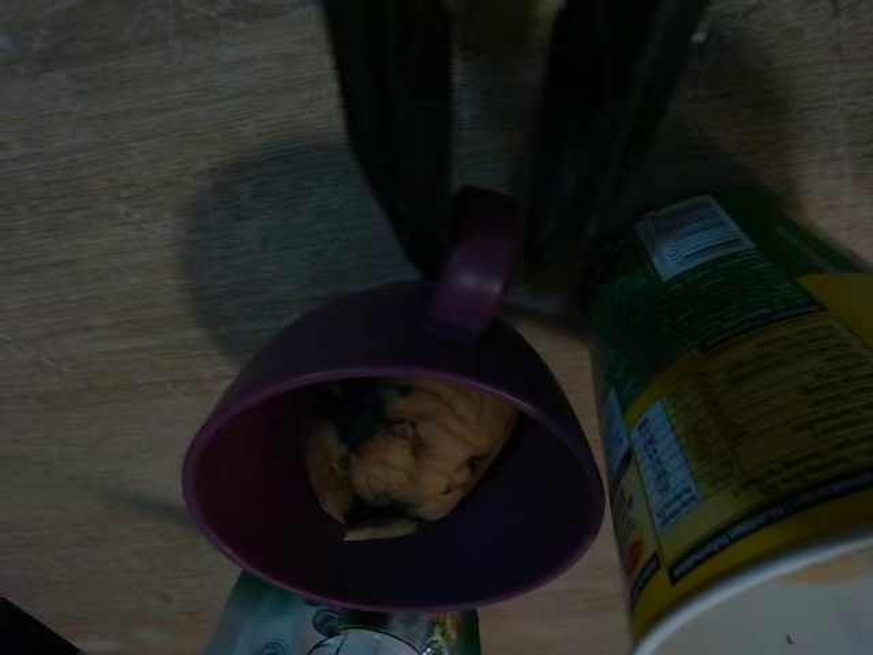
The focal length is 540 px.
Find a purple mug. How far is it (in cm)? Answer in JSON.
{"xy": [528, 519], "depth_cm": 15.3}
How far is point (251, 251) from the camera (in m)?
0.165
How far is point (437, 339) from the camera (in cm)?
10.0
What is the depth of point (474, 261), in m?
0.087
